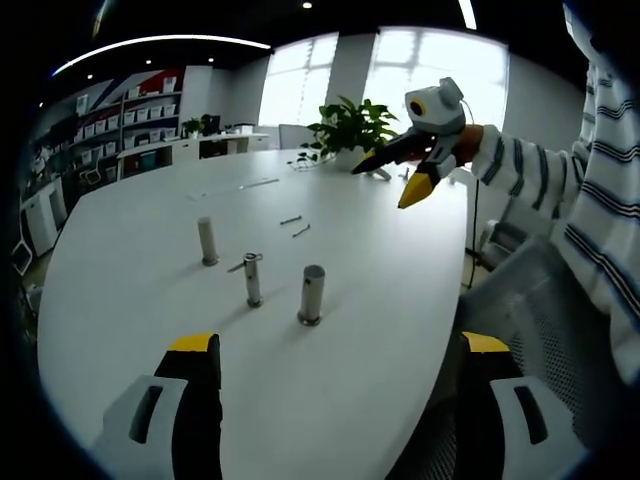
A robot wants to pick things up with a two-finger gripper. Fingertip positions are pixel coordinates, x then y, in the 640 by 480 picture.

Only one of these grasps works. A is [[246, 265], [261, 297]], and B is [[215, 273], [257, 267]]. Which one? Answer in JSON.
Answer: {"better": "A", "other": "slips"}

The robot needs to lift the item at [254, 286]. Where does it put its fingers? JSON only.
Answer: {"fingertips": [[225, 287], [270, 280]]}

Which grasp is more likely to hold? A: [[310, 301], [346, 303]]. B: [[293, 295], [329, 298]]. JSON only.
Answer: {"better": "B", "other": "finger_hits_object"}

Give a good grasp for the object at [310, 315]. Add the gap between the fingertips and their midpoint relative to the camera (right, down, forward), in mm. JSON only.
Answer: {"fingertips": [[290, 292], [332, 298]], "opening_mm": 41, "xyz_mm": [-22, 48, 199]}

